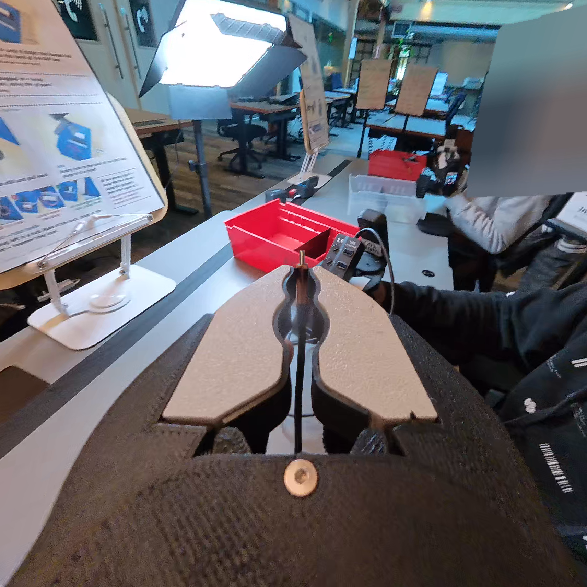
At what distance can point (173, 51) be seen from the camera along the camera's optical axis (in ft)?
1.848

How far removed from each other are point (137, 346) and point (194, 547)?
533 mm

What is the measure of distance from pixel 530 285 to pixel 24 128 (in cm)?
143.2

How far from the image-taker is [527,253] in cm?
98.1

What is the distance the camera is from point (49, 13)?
429 millimetres

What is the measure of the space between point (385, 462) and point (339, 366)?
2.7 centimetres

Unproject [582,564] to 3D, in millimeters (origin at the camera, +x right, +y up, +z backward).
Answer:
(252, -236, -237)

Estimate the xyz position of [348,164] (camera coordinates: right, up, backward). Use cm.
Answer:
(33.6, 79.0, -166.5)

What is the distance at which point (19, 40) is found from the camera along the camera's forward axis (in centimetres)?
39.7

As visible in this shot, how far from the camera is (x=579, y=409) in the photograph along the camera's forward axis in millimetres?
308

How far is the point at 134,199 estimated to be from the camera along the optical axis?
52.6cm

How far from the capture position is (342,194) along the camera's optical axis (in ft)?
4.048

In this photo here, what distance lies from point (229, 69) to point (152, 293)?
578 millimetres

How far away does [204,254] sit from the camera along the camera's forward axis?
0.748 metres

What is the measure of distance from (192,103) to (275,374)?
87.9 centimetres

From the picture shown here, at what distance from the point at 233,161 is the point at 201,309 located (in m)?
3.844

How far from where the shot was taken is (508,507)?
4.9cm

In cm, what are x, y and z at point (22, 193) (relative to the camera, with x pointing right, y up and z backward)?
(-37.8, 14.1, -39.6)
